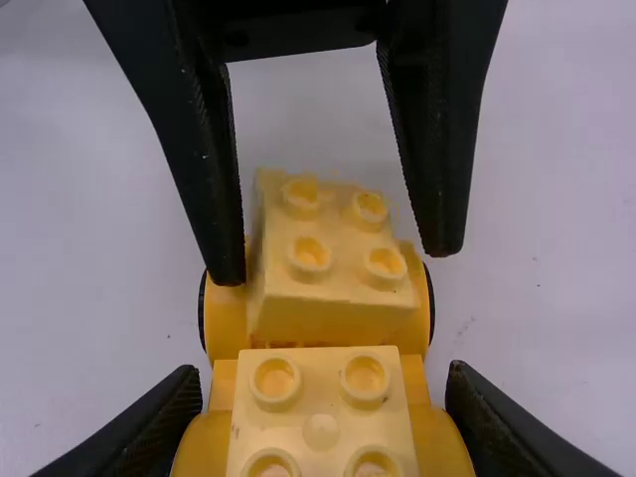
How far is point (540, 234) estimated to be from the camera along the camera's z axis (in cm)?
14.8

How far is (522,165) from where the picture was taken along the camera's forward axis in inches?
6.90

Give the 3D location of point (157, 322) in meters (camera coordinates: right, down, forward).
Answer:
(-0.052, 0.026, 0.126)

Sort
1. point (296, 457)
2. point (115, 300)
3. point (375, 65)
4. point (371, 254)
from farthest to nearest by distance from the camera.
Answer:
point (375, 65) > point (115, 300) > point (371, 254) > point (296, 457)

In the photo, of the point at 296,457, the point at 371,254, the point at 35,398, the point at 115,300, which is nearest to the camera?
the point at 296,457

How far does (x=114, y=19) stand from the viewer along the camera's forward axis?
0.065m

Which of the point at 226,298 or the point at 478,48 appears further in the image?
the point at 226,298

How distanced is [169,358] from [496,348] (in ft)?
0.327

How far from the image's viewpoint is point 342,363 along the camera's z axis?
0.247ft

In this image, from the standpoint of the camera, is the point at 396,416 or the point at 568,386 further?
the point at 568,386

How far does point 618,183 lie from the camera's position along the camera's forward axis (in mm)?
167

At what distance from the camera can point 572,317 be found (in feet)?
0.410

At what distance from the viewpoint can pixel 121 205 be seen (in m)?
0.162

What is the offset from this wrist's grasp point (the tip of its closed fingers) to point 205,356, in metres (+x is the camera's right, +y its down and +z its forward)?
(-0.035, 0.000, 0.023)

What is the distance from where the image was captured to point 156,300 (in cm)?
13.1

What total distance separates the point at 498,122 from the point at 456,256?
9.6cm

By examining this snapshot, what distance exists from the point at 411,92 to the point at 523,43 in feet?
0.757

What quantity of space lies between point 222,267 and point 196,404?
34 mm

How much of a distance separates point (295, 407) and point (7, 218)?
0.156 metres

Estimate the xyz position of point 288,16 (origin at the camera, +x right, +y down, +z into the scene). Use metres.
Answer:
(-0.009, -0.064, 0.109)

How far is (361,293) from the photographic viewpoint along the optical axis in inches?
3.19

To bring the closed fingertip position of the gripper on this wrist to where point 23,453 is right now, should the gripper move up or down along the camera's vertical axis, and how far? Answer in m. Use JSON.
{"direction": "down", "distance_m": 0.020}

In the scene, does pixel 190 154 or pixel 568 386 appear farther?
pixel 568 386

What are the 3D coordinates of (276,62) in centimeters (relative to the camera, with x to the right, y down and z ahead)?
(-2.7, -11.4, 24.4)

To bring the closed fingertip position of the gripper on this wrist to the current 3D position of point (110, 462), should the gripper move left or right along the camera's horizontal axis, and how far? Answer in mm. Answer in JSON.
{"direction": "left", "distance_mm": 31}

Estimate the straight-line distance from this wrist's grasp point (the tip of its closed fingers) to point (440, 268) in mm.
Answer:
66

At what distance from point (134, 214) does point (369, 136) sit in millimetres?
113
